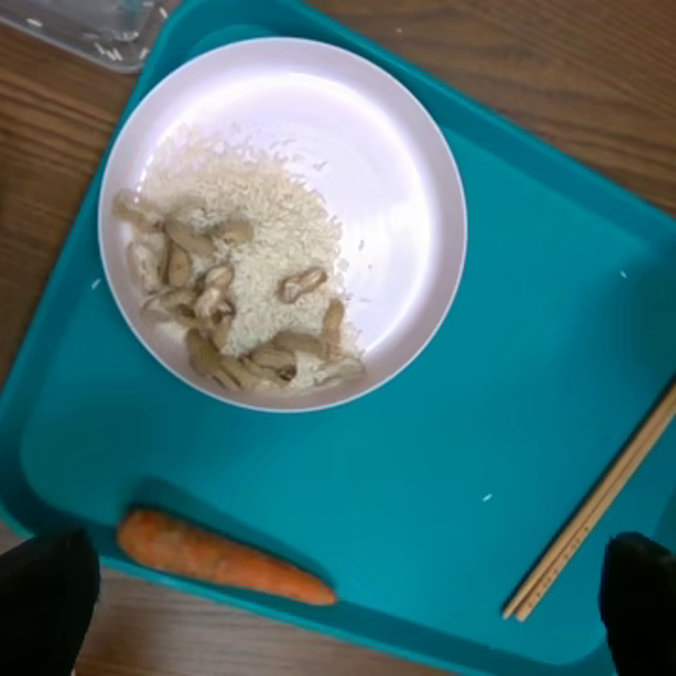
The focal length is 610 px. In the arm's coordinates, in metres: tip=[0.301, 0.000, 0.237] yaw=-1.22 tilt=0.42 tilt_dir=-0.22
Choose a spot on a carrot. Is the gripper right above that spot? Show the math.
Carrot: at (168, 545)
Where the gripper would land: (245, 361)
Offset right in the picture ≈ -0.040 m
Offset up in the picture ≈ -0.091 m
Picture right, in the arm's axes = (cos(yaw), sin(yaw)) = (cos(-1.22), sin(-1.22)) = (0.344, -0.939)
Picture up, in the arm's axes = (-sin(yaw), cos(yaw)) = (0.939, 0.344)
Move = offset right × picture right + offset up × picture up = -0.040 × (0.344, -0.939) + (-0.091) × (0.939, 0.344) = (-0.099, 0.006) m
Goal = tip + move = (0.301, 0.000) + (-0.099, 0.006) = (0.202, 0.006) m
Length of the move = √((-0.099)² + 0.006²) = 0.099 m
Lined up (within 0.02 m)? 0.099 ≥ 0.02, so no
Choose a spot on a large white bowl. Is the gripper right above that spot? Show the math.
Large white bowl: at (280, 87)
Where the gripper would land: (245, 361)
Offset right in the picture ≈ 0.019 m
Offset up in the picture ≈ 0.139 m
Picture right, in the arm's axes = (cos(yaw), sin(yaw)) = (cos(-1.22), sin(-1.22)) = (0.344, -0.939)
Picture up, in the arm's axes = (-sin(yaw), cos(yaw)) = (0.939, 0.344)
Move = offset right × picture right + offset up × picture up = 0.019 × (0.344, -0.939) + 0.139 × (0.939, 0.344) = (0.137, 0.030) m
Goal = tip + move = (0.301, 0.000) + (0.137, 0.030) = (0.438, 0.030) m
Length of the move = √(0.137² + 0.030²) = 0.140 m
Lined up (within 0.02 m)? 0.140 ≥ 0.02, so no
